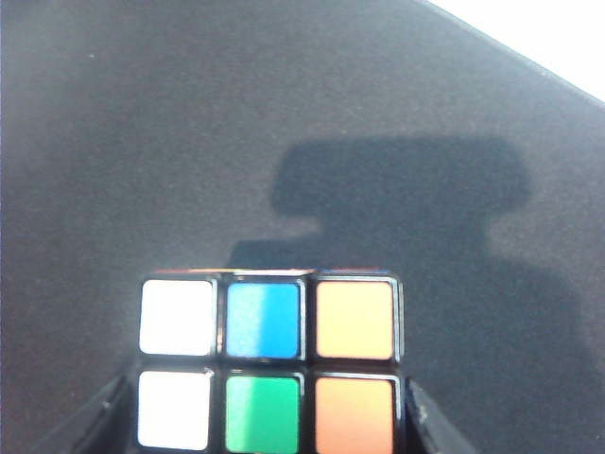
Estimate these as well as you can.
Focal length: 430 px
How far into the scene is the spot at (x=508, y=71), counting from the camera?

5.6 in

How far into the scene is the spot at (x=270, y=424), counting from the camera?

3.4 in

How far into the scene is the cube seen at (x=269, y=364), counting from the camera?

3.5 in

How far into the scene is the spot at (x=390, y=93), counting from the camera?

5.8 in

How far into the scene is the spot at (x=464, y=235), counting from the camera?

5.5 in

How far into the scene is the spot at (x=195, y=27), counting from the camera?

6.3 in

